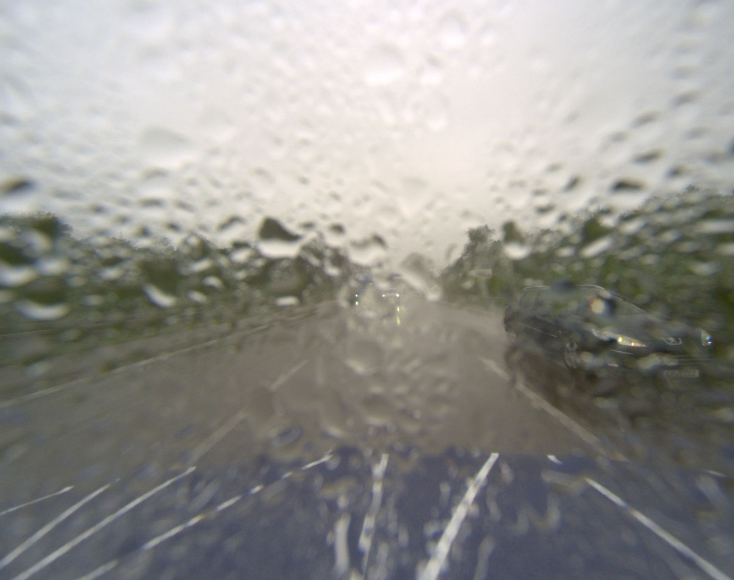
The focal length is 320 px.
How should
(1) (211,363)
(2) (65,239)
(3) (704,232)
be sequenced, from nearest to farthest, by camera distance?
(1) (211,363) < (3) (704,232) < (2) (65,239)

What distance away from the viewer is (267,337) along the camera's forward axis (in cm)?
1248

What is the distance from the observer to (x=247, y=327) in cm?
1562

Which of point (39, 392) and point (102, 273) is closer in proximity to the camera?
point (39, 392)

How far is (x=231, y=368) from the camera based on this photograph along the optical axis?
7457 millimetres

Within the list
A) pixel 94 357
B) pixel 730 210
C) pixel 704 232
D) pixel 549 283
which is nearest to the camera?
pixel 94 357

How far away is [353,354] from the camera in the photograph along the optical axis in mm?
7817

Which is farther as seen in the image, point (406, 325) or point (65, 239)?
point (65, 239)

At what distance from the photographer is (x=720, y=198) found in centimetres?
3048

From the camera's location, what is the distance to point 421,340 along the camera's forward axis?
1013 cm

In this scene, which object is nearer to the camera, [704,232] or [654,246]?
[704,232]

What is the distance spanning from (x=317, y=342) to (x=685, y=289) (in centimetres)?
961

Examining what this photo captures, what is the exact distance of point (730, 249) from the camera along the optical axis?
25530mm

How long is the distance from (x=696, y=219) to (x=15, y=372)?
162ft

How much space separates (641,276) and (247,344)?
11.7 m

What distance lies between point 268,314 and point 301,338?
14013mm

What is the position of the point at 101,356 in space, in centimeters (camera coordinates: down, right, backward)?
(193, -764, -986)

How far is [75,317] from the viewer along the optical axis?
14.4 meters

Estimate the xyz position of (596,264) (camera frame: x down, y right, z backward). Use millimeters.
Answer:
(-1042, 9619, -12871)

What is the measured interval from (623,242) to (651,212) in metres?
5.06

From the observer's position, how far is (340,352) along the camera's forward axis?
8.36 meters

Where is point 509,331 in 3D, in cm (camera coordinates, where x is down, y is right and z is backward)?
(105, 363, -792)

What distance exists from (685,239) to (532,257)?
3124cm
